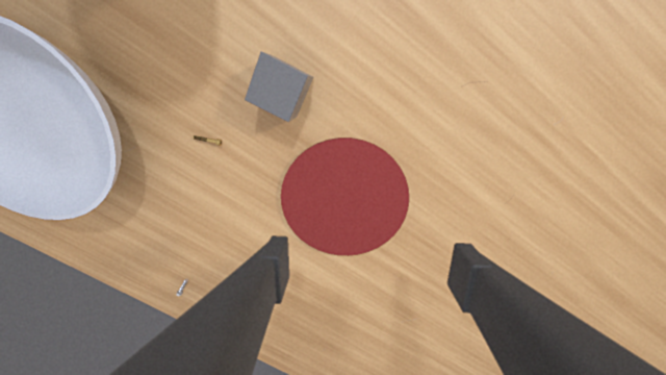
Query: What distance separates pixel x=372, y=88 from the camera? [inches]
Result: Roughly 6.5 in.
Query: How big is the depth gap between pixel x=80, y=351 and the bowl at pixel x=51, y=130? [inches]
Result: Roughly 62.1 in.
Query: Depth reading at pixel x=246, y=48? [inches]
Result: Roughly 6.3 in.
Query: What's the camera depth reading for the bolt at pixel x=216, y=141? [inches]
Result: Roughly 7.0 in.
